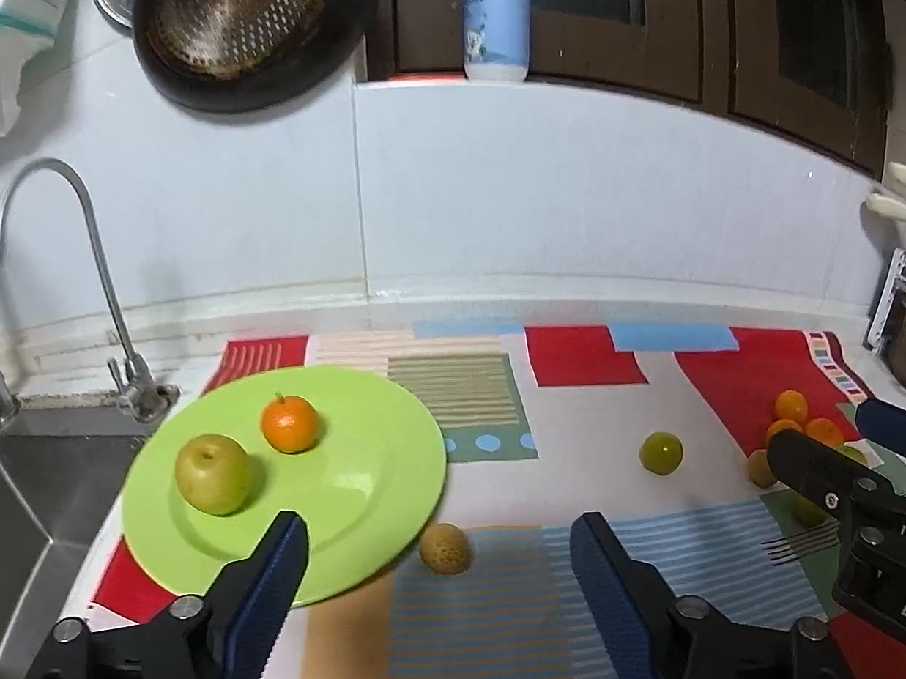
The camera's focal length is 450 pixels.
Question: To centre the yellow-green apple in the next shot, should the wrist yaw left or right?
Answer: Left

Question: If the small tan fruit located at x=446, y=548 and the yellow-green apple traded places, would the yellow-green apple end up to the left or right of the small tan fruit located at x=446, y=548?
Answer: Right

Question: With left and right reversed by mistake, which of the orange located at x=291, y=424 or the small tan fruit located at x=446, y=548 would be picked as 'the one on the left'?
Answer: The small tan fruit

